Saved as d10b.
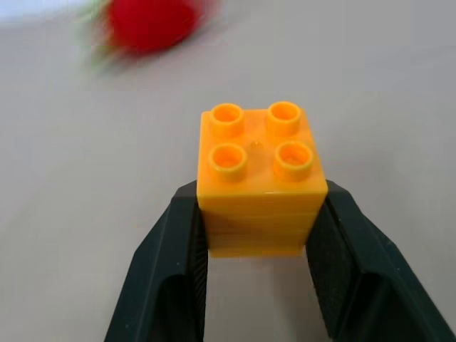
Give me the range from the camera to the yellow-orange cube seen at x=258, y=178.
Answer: Approx. 2.8 inches
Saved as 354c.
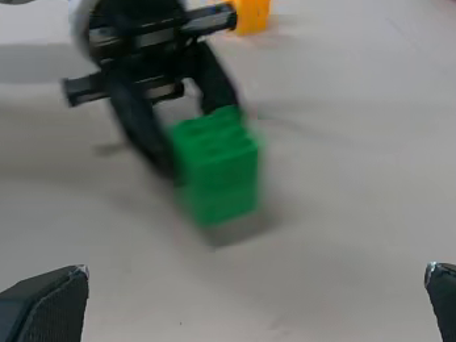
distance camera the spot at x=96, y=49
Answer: Approx. 10.4 inches
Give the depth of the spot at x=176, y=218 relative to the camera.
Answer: Approx. 10.2 inches
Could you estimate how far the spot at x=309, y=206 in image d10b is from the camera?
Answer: Approx. 2.8 inches
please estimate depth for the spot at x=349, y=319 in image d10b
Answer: Approx. 2.5 inches
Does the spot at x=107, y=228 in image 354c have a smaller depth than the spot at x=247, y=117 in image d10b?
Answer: No
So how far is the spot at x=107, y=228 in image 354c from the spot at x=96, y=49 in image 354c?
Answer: Approx. 3.5 inches
